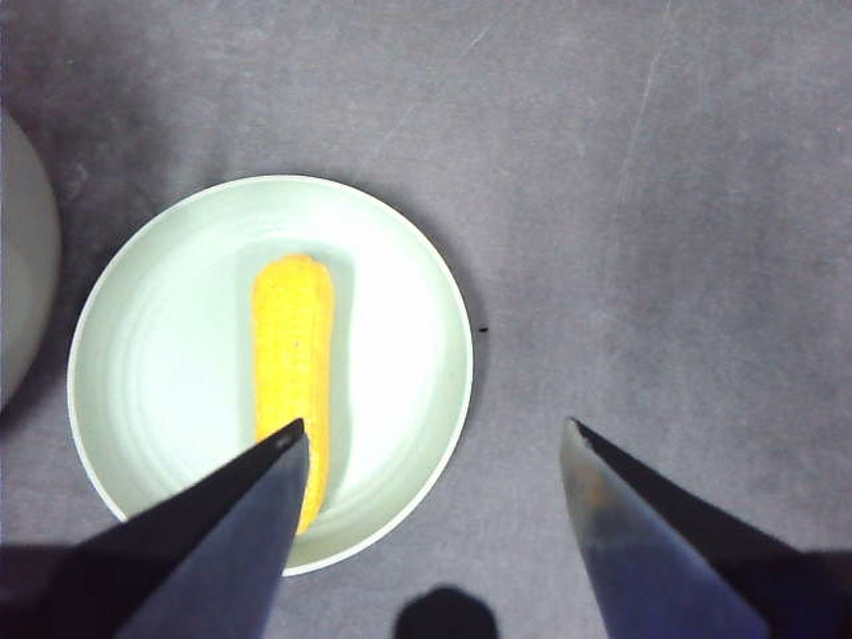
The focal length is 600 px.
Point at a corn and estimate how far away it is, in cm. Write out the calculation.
Position in the image: (294, 292)
Edge pixels: (256, 394), (328, 394)
Size in pixels = 328 − 256 = 72 px
Physical size ≈ 3.5 cm
Depth = focal length × physical size ÷ size in pixels = 600 × 3.5 ÷ 72 = 29.2 cm
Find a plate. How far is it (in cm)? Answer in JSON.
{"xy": [161, 393], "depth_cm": 32.1}
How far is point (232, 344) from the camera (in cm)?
32.7
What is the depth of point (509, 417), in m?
0.32
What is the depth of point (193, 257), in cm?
33.1
